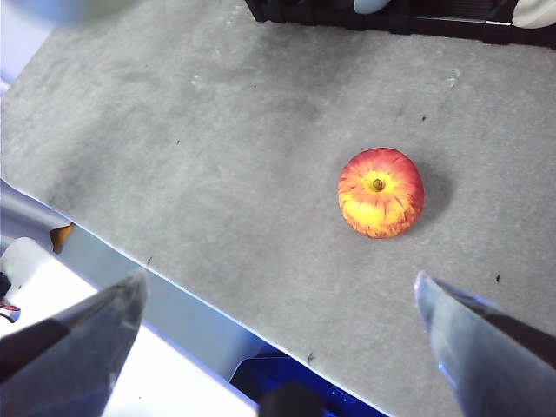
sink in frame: 0
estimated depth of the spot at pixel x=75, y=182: 55.1 centimetres
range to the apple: 30.1 centimetres
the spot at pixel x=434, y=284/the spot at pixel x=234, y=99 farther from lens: the spot at pixel x=234, y=99
